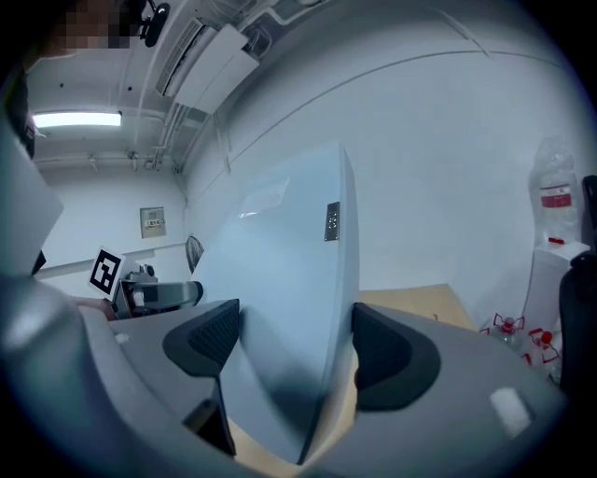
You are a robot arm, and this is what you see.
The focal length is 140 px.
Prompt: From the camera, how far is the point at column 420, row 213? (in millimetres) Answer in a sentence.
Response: The range from the camera to the point at column 420, row 213 is 617 mm.

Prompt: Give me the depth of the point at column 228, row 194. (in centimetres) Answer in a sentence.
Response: The point at column 228, row 194 has a depth from the camera of 163.5 cm.

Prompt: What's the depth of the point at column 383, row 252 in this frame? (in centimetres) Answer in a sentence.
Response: The distance from the camera to the point at column 383, row 252 is 74.8 cm.

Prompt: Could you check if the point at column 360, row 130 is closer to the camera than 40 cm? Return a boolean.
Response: false

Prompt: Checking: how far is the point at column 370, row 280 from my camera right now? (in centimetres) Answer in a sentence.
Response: The estimated depth of the point at column 370, row 280 from the camera is 79.8 cm.

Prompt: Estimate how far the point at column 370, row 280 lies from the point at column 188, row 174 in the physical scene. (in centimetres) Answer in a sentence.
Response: Going straight from the point at column 188, row 174 to the point at column 370, row 280 covers 369.8 cm.

